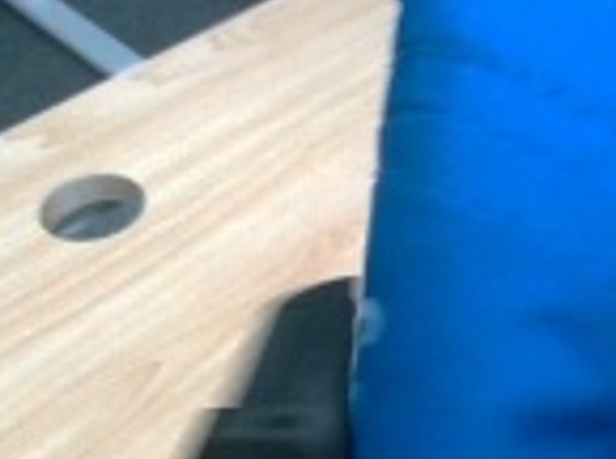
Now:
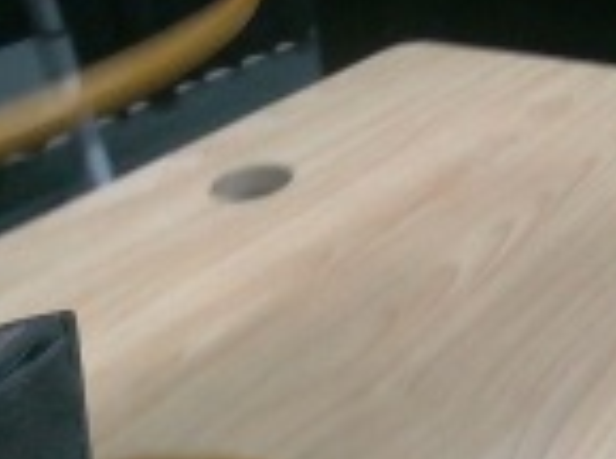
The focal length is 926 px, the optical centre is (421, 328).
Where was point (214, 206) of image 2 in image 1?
[42, 241]
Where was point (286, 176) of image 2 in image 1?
[138, 202]
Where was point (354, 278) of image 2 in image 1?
[178, 418]
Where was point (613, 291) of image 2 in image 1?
out of view
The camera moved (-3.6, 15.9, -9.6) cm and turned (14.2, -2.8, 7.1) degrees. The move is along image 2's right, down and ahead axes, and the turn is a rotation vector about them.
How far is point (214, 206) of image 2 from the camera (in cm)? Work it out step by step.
Same point in image 1: (42, 241)
Lens distortion: small
With the camera's turn undone = (42, 241) rotated by (-14.2, 2.8, -7.1) degrees = (96, 516)
Parallax in y = 516 - 206 = 310 px
Pixels from centre = 516 - 328 = 188 px
Depth = (focal length × move down - pixels from centre × move ahead) / parallax = (926 × 15.9 - 188 × (-9.6)) / 310 = (14723.4 - (-1804.8)) / 310 = 16528.2 / 310 = 53.3 cm
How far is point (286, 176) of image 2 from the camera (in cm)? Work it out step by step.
Same point in image 1: (138, 202)
Lens distortion: small
With the camera's turn undone = (138, 202) rotated by (-14.2, 2.8, -7.1) degrees = (187, 465)
Parallax in y = 465 - 176 = 289 px
Pixels from centre = 465 - 328 = 137 px
Depth = (focal length × move down - pixels from centre × move ahead) / parallax = (926 × 15.9 - 137 × (-9.6)) / 289 = (14723.4 - (-1315.2)) / 289 = 16038.6 / 289 = 55.5 cm
